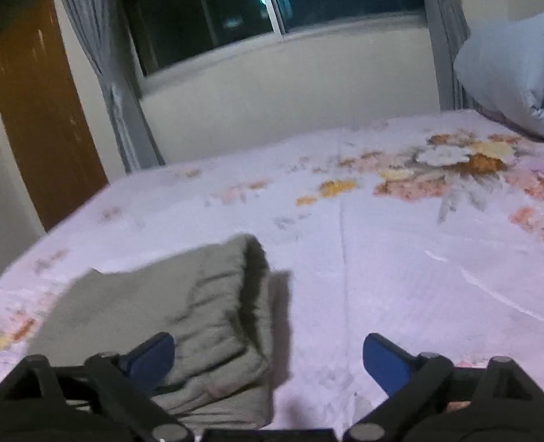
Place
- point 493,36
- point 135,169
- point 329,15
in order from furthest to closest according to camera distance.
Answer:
point 135,169
point 329,15
point 493,36

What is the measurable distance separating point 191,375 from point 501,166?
1.935 feet

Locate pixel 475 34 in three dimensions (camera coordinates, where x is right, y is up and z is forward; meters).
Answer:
(0.630, 0.614, 0.792)

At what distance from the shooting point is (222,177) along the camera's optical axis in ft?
2.939

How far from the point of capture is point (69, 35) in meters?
1.525

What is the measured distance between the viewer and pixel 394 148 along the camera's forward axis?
73.7cm

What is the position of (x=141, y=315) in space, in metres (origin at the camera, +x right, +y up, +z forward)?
(-0.125, -0.087, 0.290)

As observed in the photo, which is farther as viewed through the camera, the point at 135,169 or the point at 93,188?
the point at 93,188

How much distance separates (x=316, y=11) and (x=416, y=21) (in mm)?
497

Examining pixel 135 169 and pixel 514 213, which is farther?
pixel 135 169

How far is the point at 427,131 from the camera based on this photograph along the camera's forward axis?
32.56 inches

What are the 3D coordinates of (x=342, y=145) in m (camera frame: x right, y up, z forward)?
(0.186, 0.202, 0.861)

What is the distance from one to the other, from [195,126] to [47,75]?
113.0 cm

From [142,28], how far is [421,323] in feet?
6.493

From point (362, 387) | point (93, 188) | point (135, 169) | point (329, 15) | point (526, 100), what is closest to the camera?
point (362, 387)

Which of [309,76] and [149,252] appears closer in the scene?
[149,252]

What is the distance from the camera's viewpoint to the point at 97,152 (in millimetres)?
1829

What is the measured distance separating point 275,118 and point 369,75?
0.513 metres

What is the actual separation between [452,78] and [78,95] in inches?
80.13

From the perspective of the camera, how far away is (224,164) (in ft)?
3.480

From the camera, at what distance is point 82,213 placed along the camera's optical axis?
3.392 ft

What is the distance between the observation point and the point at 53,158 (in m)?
1.880

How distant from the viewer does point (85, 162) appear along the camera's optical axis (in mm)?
1863
